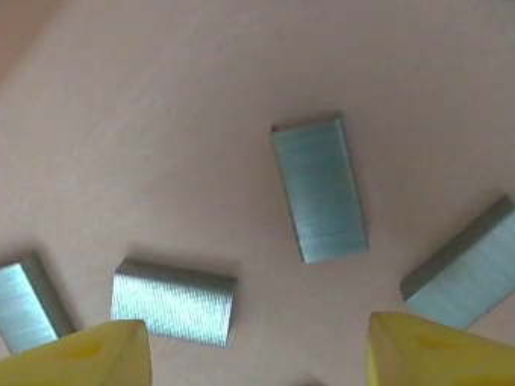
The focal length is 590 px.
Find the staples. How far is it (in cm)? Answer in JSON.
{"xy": [321, 188], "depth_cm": 10.7}
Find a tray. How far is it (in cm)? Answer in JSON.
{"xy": [40, 29], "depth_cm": 10.9}
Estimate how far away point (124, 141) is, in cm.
11.3
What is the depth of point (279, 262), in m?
0.116
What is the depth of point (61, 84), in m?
0.112
